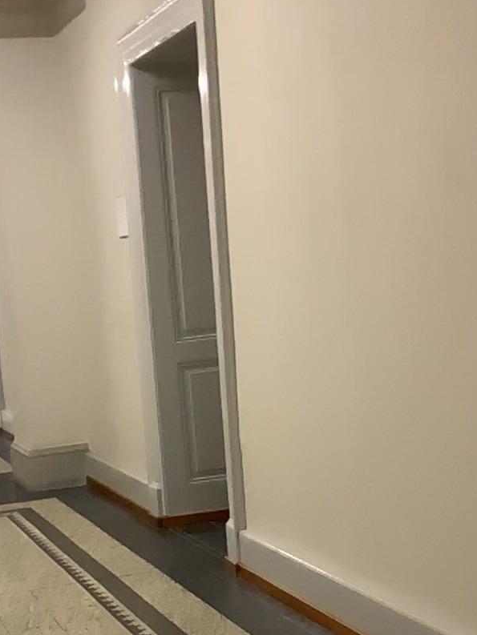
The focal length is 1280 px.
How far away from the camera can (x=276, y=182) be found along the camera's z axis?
4797 millimetres

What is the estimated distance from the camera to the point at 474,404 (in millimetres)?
3597

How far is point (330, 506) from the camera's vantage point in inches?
180

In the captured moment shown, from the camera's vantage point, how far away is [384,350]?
4091 millimetres

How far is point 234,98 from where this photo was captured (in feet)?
16.8

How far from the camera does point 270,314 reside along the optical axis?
16.0 ft

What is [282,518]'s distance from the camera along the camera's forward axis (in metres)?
4.95

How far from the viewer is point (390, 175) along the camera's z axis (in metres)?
3.98

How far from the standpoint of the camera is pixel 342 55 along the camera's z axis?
4239 millimetres
